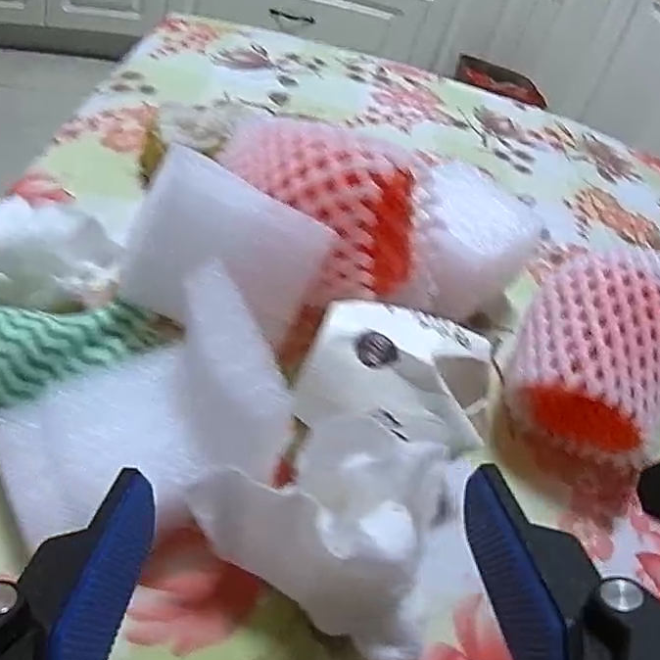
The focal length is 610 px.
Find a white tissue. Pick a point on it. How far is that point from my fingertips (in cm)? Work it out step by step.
Where the fingertips would meet: pixel (309, 487), depth: about 13.1 cm
White tissue: pixel (339, 540), depth: about 15.0 cm
Ahead = object depth - fingertip depth = 15.0 - 13.1 = 1.9 cm
Right of the fingertips: about 0.8 cm
Down from the fingertips: about 2.0 cm
Distance = sqrt(ahead^2 + right^2 + down^2) = sqrt(1.9^2 + 0.8^2 + 2.0^2) = 2.9 cm
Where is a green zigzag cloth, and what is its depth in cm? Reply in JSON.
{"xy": [28, 350], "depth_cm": 18.4}
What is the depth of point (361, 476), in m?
0.168
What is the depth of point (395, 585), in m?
0.155
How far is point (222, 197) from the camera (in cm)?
19.4
